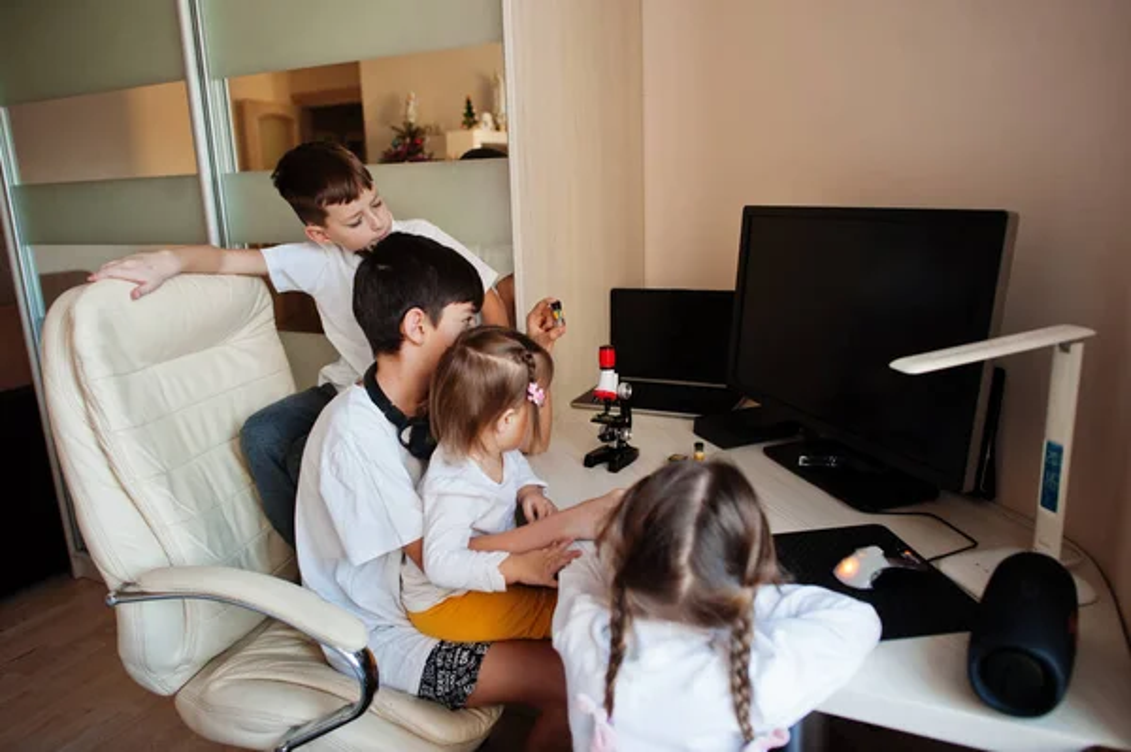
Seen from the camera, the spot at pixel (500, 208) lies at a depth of 1.81 m.
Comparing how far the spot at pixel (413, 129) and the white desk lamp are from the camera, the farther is the spot at pixel (413, 129).
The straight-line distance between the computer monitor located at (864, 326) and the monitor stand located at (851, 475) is 0.24 m.
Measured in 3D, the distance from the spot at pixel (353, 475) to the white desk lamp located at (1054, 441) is 0.92 m.
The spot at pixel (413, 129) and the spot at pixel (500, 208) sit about 0.26 m from each other.
